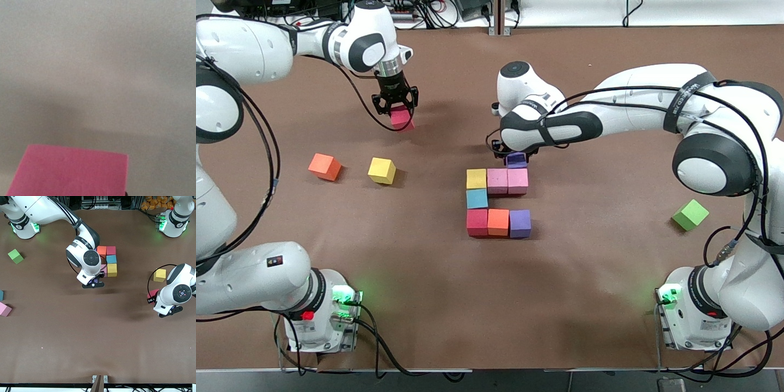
[request] Is the point at (128, 146) at less than 10 centimetres from the camera? Yes or no?
[reply] no
[request] The point at (0, 163) is how far from the camera? Give it in cm. No need to be exact.
[reply] around 23 centimetres
[request] Checking: how far is the point at (104, 53) from my camera right now? Give it in cm. No need to be exact.
[reply] around 20 centimetres
[request] If you stretched a string from the point at (128, 146) straight to the point at (39, 123), how long would it be? Give it in cm. No need to be exact.
[reply] around 7 centimetres
[request] How far back from the lens is the point at (87, 78)? Give it in cm. No need to be exact.
[reply] around 20 centimetres
[request] What's the depth to the point at (39, 123)? Give it in cm. No need to be exact.
[reply] around 22 centimetres
